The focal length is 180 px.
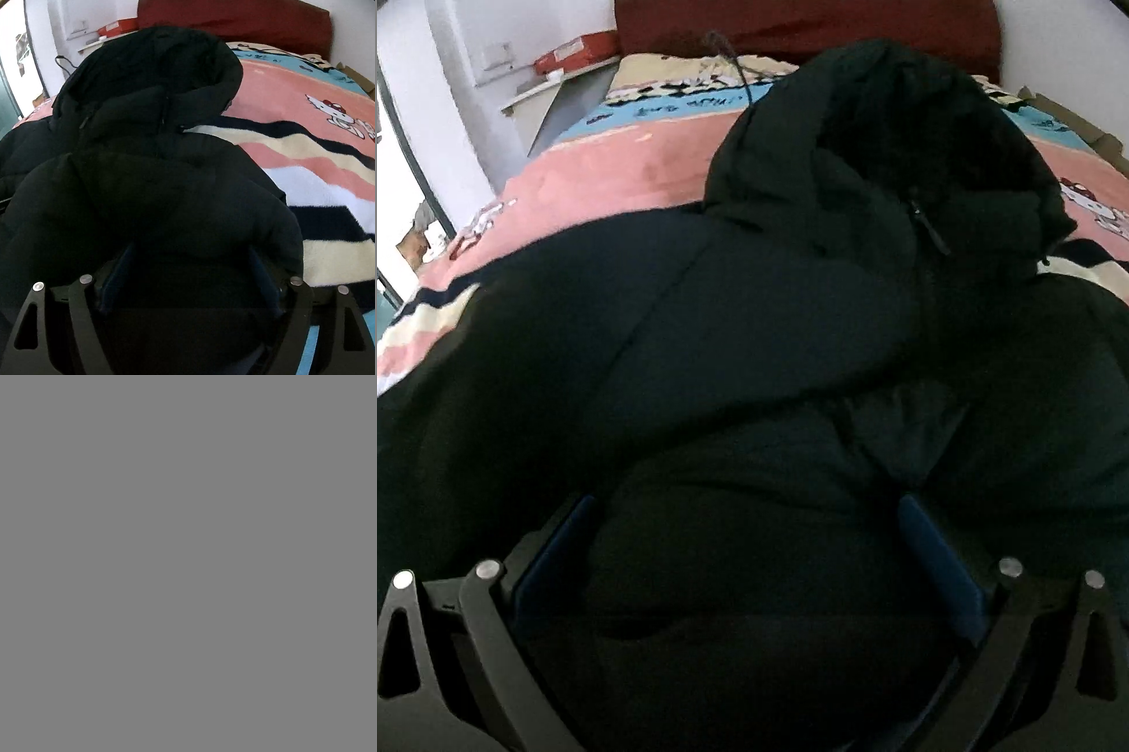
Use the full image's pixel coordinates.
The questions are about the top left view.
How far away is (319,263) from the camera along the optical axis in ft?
0.393

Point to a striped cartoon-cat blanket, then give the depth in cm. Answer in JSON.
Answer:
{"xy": [333, 202], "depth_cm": 15.0}

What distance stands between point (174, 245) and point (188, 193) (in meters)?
0.034

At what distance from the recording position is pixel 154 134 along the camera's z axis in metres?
0.191

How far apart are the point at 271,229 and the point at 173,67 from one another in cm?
31.4

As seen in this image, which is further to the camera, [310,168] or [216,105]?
[216,105]

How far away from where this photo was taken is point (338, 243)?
123 millimetres

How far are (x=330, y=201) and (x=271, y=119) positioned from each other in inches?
7.33

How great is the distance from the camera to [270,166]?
200 mm

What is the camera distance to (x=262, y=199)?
4.50 inches

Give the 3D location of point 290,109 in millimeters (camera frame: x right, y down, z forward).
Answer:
(215, -169, 311)

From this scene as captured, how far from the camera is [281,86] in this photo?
41.0cm

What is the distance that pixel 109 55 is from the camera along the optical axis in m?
0.230

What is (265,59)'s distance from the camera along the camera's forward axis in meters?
0.644

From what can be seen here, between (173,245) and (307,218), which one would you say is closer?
(173,245)

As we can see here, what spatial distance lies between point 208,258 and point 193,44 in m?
0.340

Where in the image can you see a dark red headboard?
[231,18]

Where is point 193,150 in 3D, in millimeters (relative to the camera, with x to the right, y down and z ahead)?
(5, -35, 167)

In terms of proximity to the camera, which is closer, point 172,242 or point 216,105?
point 172,242
